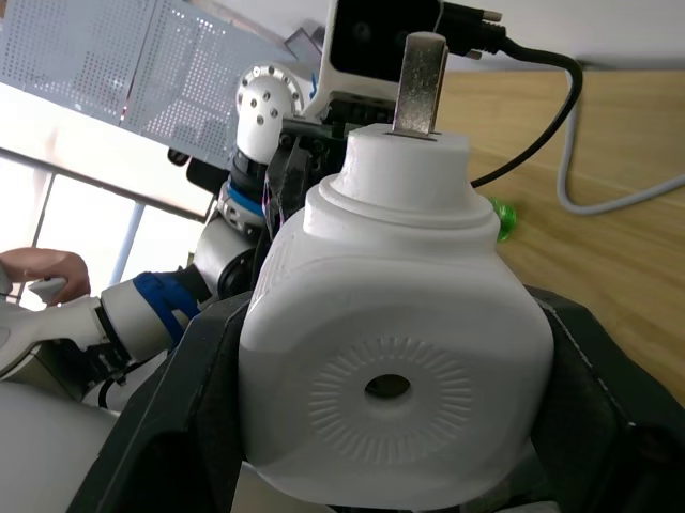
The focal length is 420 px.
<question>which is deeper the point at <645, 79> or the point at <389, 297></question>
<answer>The point at <645, 79></answer>
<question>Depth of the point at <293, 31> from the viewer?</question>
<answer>104.1cm</answer>
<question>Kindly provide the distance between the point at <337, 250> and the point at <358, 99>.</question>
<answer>14.4cm</answer>
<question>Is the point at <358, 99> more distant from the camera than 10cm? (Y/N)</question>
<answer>Y</answer>
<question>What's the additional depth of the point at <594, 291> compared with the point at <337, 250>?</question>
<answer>26.8cm</answer>
